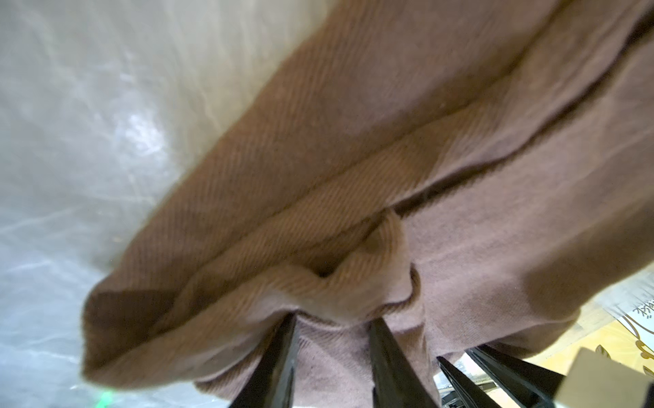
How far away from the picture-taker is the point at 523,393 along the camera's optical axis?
0.588 ft

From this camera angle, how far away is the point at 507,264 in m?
0.106

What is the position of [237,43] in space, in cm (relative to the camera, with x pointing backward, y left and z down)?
(-4.7, 1.9, -3.0)

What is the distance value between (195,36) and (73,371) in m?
0.132

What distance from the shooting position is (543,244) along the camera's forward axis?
102mm

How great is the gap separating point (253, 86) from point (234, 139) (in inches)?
0.50

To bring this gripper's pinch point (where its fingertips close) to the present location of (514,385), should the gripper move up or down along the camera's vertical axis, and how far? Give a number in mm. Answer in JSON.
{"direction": "down", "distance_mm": 91}

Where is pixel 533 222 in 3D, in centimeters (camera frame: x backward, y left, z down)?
(-9.2, -8.2, 0.9)

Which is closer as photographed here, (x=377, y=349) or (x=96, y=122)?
(x=96, y=122)

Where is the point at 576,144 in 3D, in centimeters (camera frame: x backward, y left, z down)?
(-6.9, -7.5, -1.5)

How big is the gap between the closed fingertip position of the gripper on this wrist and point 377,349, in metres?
0.024

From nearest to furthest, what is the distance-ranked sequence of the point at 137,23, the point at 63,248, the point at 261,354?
the point at 137,23
the point at 63,248
the point at 261,354

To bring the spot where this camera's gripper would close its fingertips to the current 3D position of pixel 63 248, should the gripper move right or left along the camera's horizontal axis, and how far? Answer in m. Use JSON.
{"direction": "left", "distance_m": 0.073}

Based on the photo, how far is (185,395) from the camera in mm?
129

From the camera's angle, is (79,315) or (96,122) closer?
(96,122)

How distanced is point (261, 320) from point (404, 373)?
4.5cm

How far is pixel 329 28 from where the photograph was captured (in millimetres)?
48

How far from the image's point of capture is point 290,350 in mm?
78

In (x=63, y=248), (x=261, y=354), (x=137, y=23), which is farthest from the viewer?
(x=261, y=354)

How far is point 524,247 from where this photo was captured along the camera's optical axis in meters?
0.101

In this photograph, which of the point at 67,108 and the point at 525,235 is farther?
the point at 525,235

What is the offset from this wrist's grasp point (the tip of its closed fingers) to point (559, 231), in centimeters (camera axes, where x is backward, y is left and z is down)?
(-0.3, -9.9, -3.7)

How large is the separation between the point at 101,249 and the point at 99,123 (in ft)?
0.121

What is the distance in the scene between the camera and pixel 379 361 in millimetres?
75

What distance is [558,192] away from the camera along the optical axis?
0.272 ft

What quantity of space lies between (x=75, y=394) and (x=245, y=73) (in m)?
0.152

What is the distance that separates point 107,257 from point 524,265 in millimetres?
167
